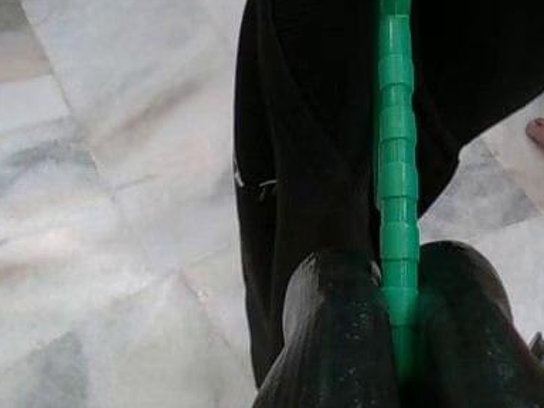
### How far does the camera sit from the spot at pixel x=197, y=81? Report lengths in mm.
1116mm

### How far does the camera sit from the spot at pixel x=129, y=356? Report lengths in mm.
859mm

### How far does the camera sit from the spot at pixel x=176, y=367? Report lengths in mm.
846mm

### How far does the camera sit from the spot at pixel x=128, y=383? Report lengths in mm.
841mm

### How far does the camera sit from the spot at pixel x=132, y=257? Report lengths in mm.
940mm

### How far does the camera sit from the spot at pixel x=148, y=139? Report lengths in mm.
1053mm

